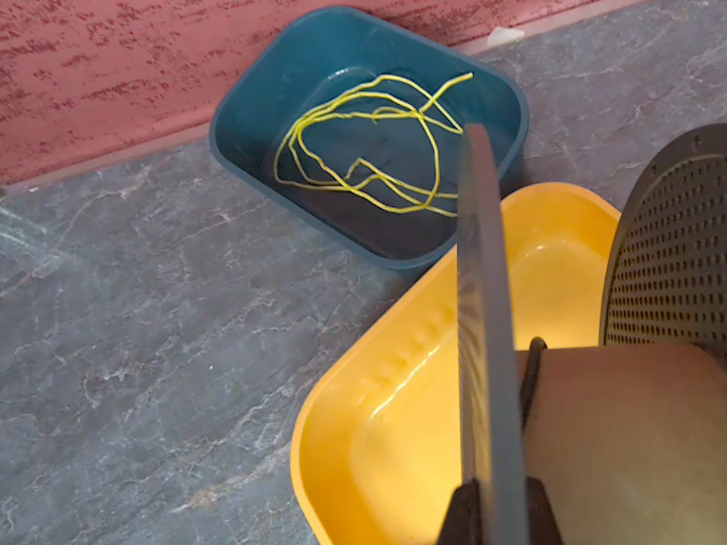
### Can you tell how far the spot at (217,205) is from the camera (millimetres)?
515 mm

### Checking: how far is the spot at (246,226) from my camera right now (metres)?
0.494 m

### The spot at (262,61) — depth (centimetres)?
46.4 cm

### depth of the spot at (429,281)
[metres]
0.338 m

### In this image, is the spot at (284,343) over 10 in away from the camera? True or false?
True

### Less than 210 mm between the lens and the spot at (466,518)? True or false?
True

